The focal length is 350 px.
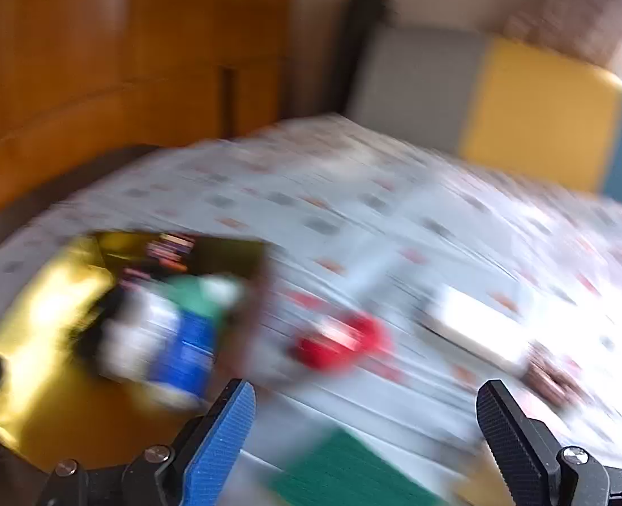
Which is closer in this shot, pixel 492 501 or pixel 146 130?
pixel 492 501

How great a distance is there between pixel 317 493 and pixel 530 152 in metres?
0.90

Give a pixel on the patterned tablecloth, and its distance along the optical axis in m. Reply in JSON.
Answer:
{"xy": [367, 209], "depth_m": 0.517}

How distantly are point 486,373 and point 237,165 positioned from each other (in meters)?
0.58

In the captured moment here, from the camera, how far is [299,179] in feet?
1.96

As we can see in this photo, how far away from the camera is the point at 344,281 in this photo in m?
0.38

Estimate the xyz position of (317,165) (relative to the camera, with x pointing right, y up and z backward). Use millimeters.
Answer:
(10, 162, -634)

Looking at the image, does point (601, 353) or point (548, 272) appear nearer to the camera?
point (601, 353)

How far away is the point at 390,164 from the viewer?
0.65m

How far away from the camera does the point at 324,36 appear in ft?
4.11

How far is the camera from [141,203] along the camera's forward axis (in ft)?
1.82

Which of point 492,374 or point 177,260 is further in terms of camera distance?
point 177,260

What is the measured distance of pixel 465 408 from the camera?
0.25 m

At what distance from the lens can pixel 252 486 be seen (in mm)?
201

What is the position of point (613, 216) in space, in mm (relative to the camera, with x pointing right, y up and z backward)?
(634, 101, -532)

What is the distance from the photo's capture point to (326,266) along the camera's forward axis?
40.1 centimetres

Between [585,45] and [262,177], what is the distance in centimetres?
95.4

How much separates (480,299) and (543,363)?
113 millimetres
